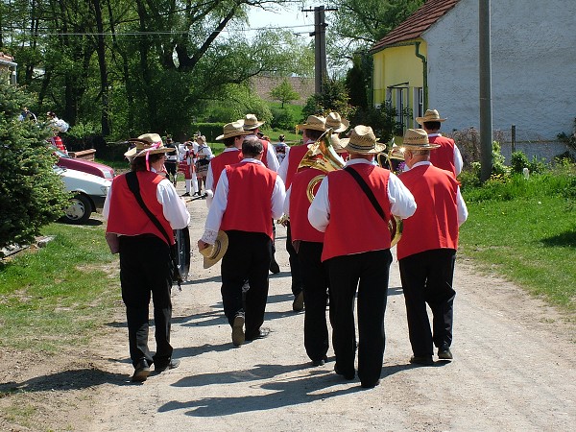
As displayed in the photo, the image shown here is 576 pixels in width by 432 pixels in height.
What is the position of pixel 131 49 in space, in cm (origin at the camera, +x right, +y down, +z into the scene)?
(-789, -837, 4691)

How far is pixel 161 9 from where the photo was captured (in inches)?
1784

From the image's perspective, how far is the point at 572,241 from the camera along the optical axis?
1355 cm

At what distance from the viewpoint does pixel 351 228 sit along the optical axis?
6945 mm

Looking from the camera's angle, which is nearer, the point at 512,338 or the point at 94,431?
the point at 94,431

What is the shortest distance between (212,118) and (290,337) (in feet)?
218

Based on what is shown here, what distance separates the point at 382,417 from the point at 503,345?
2.43 meters

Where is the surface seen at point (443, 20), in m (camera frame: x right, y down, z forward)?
(4.44, -5.59, 26.70)

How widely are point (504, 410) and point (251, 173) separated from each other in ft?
11.0

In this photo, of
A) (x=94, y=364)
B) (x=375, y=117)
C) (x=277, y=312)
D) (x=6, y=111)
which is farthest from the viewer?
(x=375, y=117)

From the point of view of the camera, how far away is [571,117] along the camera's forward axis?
27.3 m

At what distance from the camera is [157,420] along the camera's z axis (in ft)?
21.2

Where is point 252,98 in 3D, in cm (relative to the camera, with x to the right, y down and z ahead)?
(-191, -625, 4959)

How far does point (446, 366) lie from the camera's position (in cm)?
762

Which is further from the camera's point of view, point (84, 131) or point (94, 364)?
point (84, 131)

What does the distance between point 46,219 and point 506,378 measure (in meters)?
7.98

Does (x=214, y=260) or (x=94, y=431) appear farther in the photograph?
(x=214, y=260)

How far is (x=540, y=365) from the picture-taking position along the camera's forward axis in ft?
24.8

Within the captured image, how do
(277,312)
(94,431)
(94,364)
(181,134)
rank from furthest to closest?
1. (181,134)
2. (277,312)
3. (94,364)
4. (94,431)

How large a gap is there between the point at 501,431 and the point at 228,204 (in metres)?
3.59

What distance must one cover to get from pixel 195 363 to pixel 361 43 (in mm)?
51268

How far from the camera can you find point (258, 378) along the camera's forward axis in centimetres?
751

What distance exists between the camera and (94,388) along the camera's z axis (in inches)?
289
